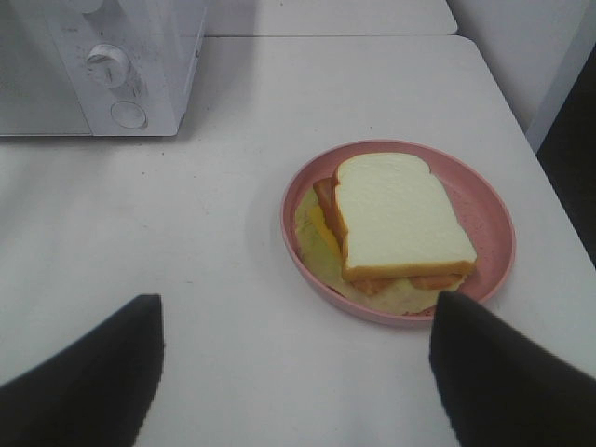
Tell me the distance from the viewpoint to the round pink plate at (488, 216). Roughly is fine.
447 millimeters
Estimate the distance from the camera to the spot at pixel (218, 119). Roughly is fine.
564 millimeters
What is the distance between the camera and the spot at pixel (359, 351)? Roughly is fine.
371 millimeters
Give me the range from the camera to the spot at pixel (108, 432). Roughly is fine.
87 millimeters
